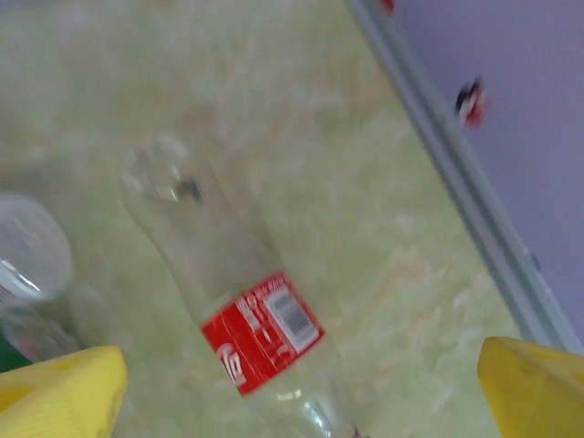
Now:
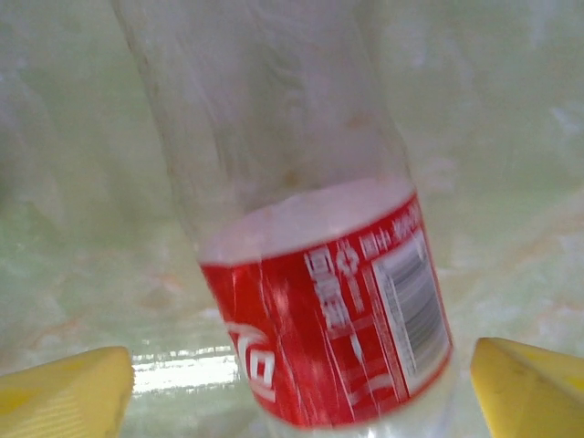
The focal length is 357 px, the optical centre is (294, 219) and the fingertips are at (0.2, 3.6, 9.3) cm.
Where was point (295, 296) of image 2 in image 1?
[236, 321]
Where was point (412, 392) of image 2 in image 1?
[299, 352]
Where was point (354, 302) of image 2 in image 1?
[259, 316]
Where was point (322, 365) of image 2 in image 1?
[255, 347]
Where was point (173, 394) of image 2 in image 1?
out of view
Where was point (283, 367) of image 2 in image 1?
[242, 356]
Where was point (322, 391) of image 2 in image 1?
[259, 361]
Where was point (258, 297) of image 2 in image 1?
[224, 327]
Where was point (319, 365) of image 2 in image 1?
[254, 347]
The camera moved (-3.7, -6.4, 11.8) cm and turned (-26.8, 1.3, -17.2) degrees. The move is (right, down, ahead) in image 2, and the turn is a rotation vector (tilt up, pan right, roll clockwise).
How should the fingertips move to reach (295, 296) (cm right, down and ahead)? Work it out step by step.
Match in image 1: (236, 321)
Lens distortion: small
With the camera's turn undone = (236, 321) rotated by (26.8, -1.3, 17.2) degrees = (226, 130)
Parallax in y = 130 - 296 = -166 px
Pixels from centre = 130 - 219 = -89 px
Depth = (focal length * move down - pixels from centre * move ahead) / parallax = (357 * (-6.4) - (-89) * 11.8) / (-166) = (-2284.8 - (-1050.2)) / (-166) = -1234.6 / (-166) = 7.4 cm
Right of the camera = (x - centre x) * depth / focal length = (295 - 294) * 7.4 / 357 = 0.0 cm
Down from the camera = (y - centre y) * depth / focal length = (296 - 219) * 7.4 / 357 = 1.6 cm
Offset = (right, down, depth) - fingertips = (0.0, 1.6, 7.4) - (0.2, 3.6, 9.3) = (-0.2, -2.0, -1.9) cm
Between the fingers? no
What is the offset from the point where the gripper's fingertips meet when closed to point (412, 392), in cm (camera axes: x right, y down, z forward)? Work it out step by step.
Match in image 1: (299, 352)
Lens distortion: small
With the camera's turn undone = (299, 352) rotated by (26.8, -1.3, 17.2) degrees = (278, 176)
Parallax in y = 176 - 392 = -216 px
Pixels from centre = 176 - 219 = -43 px
Depth = (focal length * move down - pixels from centre * move ahead) / parallax = (357 * (-6.4) - (-43) * 11.8) / (-216) = (-2284.8 - (-507.4)) / (-216) = -1777.4 / (-216) = 8.2 cm
Right of the camera = (x - centre x) * depth / focal length = (412 - 294) * 8.2 / 357 = 2.7 cm
Down from the camera = (y - centre y) * depth / focal length = (392 - 219) * 8.2 / 357 = 4.0 cm
Offset = (right, down, depth) - fingertips = (2.7, 4.0, 8.2) - (0.2, 3.6, 9.3) = (2.5, 0.4, -1.1) cm
Between the fingers? maybe
